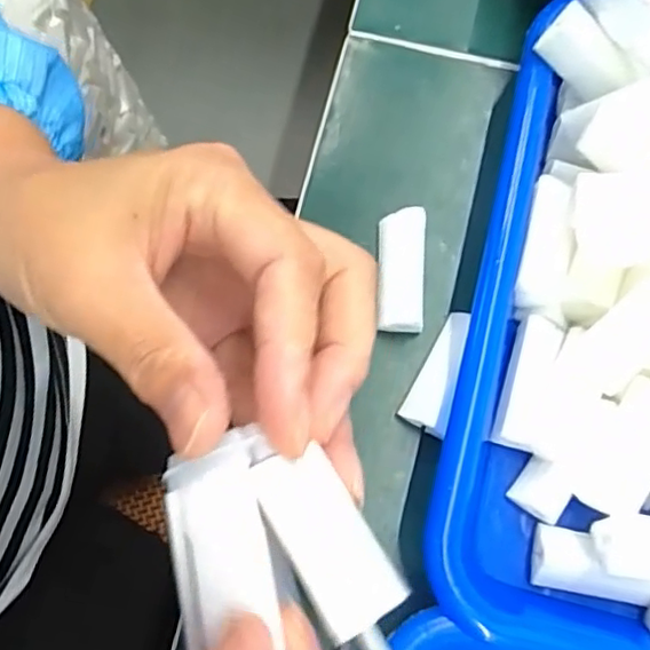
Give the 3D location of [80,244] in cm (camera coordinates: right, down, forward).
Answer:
(-6.7, -2.2, 18.3)

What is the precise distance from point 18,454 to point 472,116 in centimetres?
27.5

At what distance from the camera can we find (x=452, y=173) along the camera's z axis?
0.926 ft

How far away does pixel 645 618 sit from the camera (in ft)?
0.735

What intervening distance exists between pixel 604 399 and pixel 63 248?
0.182m

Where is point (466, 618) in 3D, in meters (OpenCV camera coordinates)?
(0.043, 0.091, 0.208)

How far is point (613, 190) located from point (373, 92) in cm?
10.9

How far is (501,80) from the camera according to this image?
29.8cm

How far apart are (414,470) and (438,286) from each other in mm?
73

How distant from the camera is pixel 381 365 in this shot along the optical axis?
10.43 inches

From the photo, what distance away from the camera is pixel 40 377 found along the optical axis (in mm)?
355

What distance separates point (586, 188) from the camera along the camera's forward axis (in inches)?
9.23

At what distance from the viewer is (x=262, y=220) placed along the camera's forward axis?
175mm

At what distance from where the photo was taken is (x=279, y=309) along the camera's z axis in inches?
6.51

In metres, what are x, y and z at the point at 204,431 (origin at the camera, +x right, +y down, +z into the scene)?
(-0.029, 0.026, 0.160)

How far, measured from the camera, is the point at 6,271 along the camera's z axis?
0.614 feet
